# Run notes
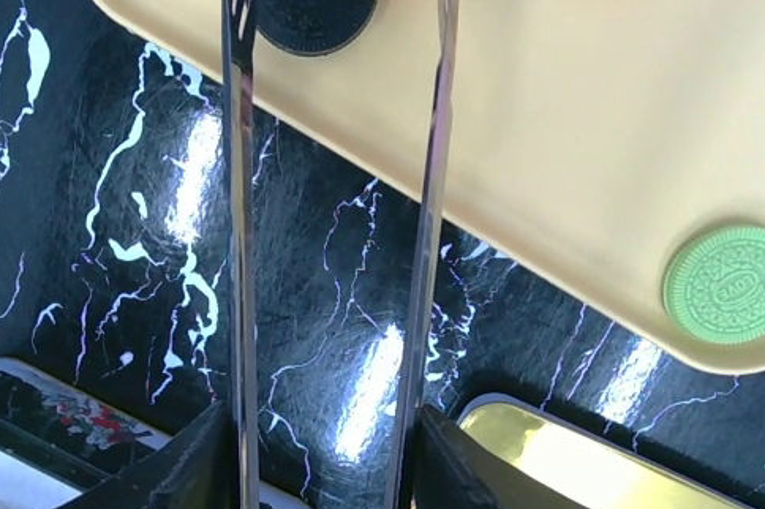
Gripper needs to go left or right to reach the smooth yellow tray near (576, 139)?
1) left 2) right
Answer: 2)
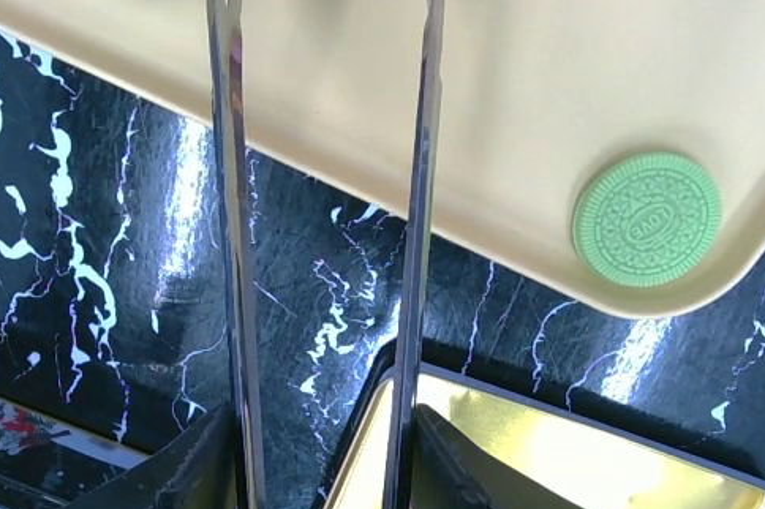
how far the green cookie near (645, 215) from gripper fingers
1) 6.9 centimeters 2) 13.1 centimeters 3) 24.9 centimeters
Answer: 2)
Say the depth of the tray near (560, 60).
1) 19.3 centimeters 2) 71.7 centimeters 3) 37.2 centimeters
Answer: 1)
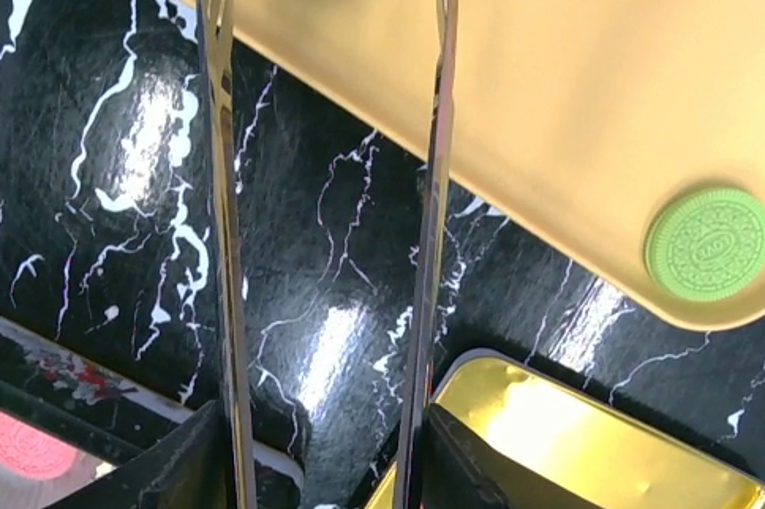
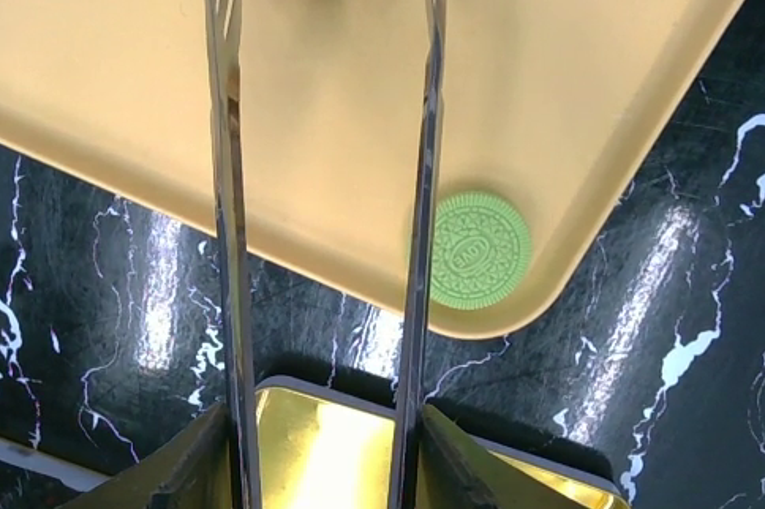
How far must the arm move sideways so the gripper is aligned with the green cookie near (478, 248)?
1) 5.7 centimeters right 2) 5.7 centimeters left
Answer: 1)
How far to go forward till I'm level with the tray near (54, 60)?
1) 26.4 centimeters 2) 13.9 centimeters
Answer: 2)
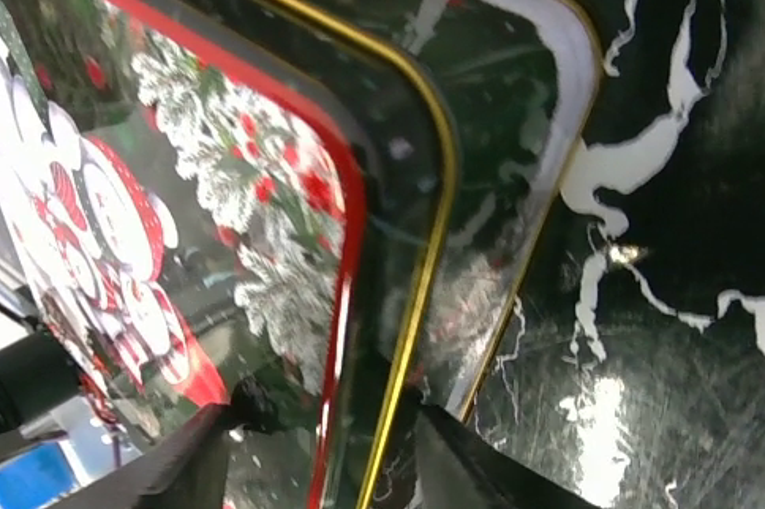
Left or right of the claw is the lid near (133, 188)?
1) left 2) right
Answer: 1)
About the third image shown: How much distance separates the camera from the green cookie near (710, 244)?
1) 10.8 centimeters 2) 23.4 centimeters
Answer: 2)
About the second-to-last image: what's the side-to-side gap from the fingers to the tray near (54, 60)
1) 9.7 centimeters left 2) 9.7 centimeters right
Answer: 1)
